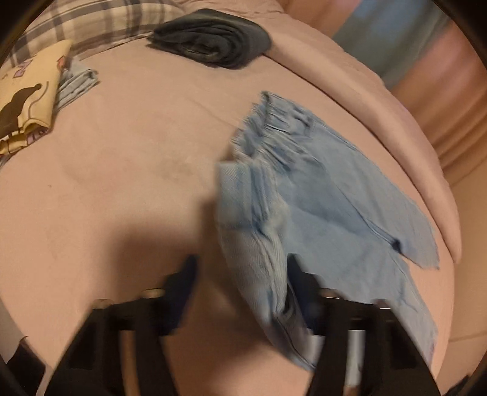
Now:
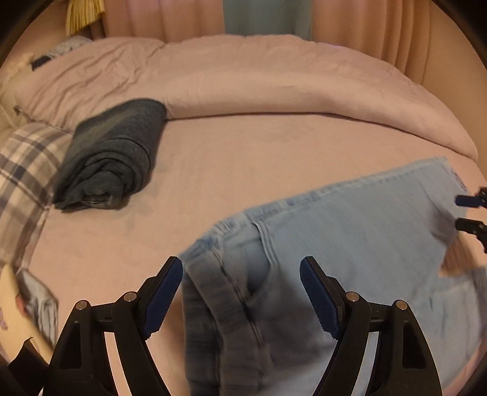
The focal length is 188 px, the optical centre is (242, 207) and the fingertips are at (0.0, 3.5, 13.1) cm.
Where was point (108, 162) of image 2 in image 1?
[231, 35]
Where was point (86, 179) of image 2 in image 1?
[205, 33]
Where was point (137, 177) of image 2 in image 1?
[238, 58]
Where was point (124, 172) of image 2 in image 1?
[236, 48]
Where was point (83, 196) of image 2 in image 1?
[187, 41]
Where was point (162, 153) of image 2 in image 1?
[254, 65]
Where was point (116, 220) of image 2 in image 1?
[201, 68]
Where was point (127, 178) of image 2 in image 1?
[234, 53]
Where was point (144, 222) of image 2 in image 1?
[225, 81]
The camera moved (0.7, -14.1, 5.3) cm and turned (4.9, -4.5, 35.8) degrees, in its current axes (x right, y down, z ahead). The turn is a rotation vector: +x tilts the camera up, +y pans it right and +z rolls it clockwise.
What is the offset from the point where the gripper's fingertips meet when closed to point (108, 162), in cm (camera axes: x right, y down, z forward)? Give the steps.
Match in image 1: (231, 35)
Lens distortion: too large to triangulate
Depth by eye ≈ 17.3 cm
Right of the camera ≈ -15.6 cm
Down from the camera ≈ -5.3 cm
From the fingertips = (right, down, depth) − fingertips = (-15.6, -5.3, 17.3) − (0.0, 3.5, 13.1) = (-15.6, -8.8, 4.2) cm
Between the fingers? no
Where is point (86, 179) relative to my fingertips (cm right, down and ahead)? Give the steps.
Match in image 1: (205, 33)
Lens distortion: too large to triangulate
Depth by eye ≈ 16.9 cm
Right of the camera ≈ -19.2 cm
Down from the camera ≈ -3.5 cm
From the fingertips = (right, down, depth) − fingertips = (-19.2, -3.5, 16.9) − (0.0, 3.5, 13.1) = (-19.2, -7.0, 3.8) cm
Between the fingers? no
